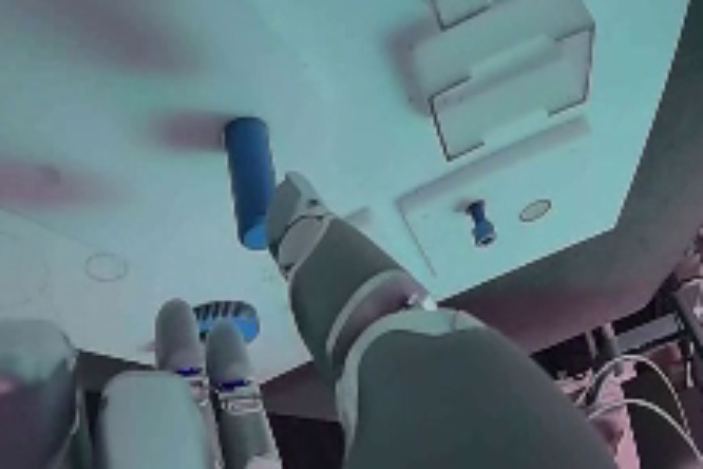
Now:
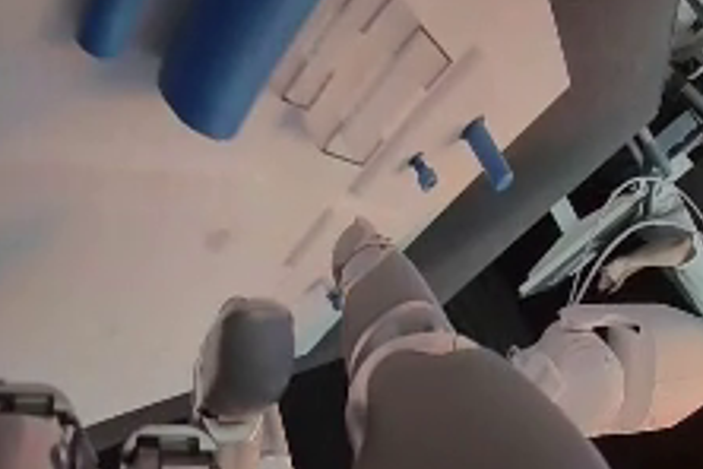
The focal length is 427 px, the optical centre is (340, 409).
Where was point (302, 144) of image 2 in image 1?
[392, 92]
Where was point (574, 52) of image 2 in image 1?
[633, 193]
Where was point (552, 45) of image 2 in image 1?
[632, 169]
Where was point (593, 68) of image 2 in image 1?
[634, 223]
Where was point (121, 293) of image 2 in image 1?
[95, 141]
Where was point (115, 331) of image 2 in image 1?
[62, 201]
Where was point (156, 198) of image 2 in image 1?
[209, 16]
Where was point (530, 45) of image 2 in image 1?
[615, 156]
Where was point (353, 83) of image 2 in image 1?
[498, 41]
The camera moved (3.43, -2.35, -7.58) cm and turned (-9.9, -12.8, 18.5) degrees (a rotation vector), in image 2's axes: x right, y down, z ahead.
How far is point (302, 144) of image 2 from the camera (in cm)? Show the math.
In image 1: (392, 92)
Lens distortion: too large to triangulate
Depth ≈ 20.5 cm
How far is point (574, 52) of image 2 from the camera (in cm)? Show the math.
In image 1: (633, 193)
Lens distortion: too large to triangulate
Depth ≈ 26.3 cm
